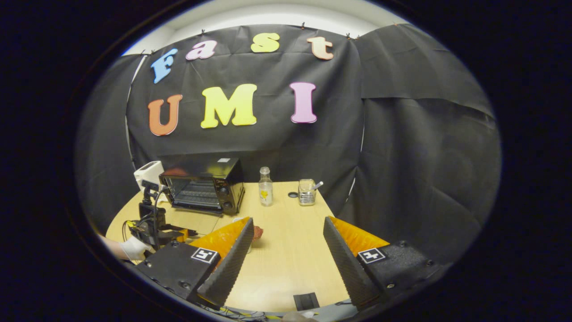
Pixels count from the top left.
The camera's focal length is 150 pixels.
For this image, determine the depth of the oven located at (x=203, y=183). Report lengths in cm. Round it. about 62 centimetres
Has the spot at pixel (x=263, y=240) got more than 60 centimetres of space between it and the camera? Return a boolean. false
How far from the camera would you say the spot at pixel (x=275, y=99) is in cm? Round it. about 77 centimetres
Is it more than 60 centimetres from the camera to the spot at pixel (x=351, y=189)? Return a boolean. true
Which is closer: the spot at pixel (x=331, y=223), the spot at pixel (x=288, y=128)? the spot at pixel (x=331, y=223)
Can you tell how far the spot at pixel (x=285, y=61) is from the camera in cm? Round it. about 68 centimetres
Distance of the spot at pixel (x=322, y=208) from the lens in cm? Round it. about 58 centimetres
